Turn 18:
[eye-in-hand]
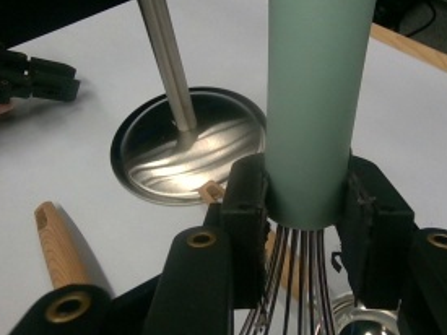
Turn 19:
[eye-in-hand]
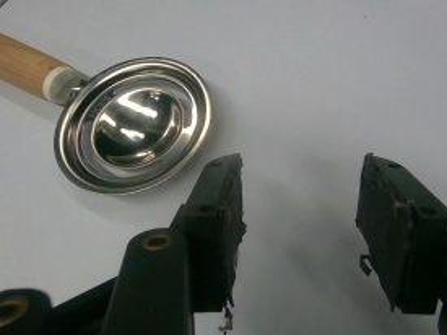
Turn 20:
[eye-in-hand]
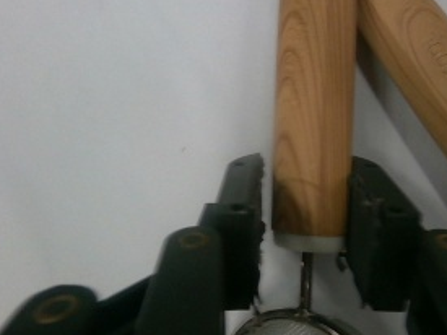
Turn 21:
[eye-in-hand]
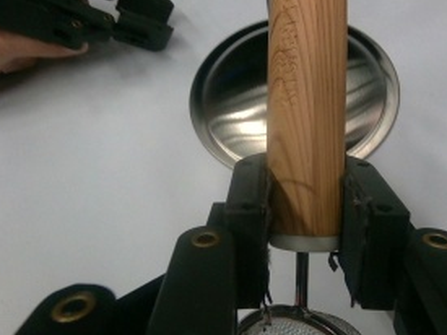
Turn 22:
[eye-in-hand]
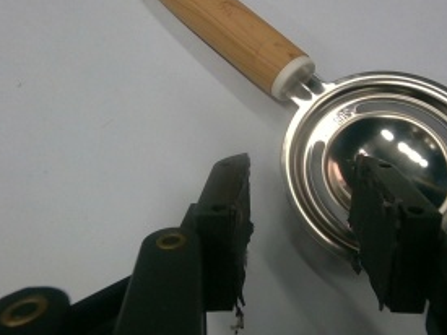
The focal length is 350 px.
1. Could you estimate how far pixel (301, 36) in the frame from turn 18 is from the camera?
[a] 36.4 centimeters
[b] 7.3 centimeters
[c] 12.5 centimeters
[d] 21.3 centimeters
b
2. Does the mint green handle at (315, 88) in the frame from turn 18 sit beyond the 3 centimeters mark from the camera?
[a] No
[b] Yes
b
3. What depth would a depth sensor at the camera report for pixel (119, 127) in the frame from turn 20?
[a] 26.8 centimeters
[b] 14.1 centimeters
b
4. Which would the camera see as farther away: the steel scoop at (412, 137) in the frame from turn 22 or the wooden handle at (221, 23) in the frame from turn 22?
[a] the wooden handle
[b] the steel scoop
a
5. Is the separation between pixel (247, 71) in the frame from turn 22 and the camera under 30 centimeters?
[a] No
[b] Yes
b
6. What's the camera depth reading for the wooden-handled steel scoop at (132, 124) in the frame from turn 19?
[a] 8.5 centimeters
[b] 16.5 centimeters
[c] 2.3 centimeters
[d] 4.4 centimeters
b
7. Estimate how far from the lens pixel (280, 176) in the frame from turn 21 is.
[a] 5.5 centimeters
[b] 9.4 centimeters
b
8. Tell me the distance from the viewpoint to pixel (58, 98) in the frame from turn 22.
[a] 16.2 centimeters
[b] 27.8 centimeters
a
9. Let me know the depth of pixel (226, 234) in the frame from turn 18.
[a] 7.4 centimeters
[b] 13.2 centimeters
a
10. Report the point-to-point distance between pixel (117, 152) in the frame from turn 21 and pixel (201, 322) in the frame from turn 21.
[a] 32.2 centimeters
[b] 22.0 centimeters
b
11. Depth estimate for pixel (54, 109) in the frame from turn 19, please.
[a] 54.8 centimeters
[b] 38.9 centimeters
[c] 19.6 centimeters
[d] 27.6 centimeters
c
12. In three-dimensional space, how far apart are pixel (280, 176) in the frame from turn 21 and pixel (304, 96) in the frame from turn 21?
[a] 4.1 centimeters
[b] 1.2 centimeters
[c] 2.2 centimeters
c
